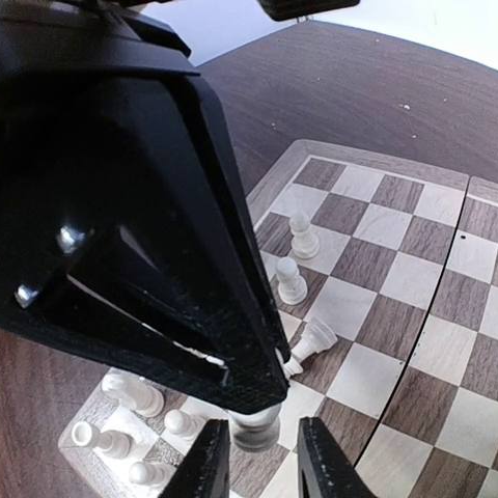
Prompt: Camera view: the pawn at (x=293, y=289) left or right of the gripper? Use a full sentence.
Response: Measured against the claw, the pawn at (x=293, y=289) lies right.

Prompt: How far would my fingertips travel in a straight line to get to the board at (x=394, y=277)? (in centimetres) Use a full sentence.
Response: The straight-line distance between the gripper tips and the board at (x=394, y=277) is 12 centimetres.

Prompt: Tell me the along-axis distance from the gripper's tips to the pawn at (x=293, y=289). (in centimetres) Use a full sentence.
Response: The remaining forward travel before the fingers are even with the pawn at (x=293, y=289) is 10 centimetres.

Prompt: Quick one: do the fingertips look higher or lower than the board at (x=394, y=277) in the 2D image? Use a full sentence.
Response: In the 2D image, the fingertips appear lower than the board at (x=394, y=277).

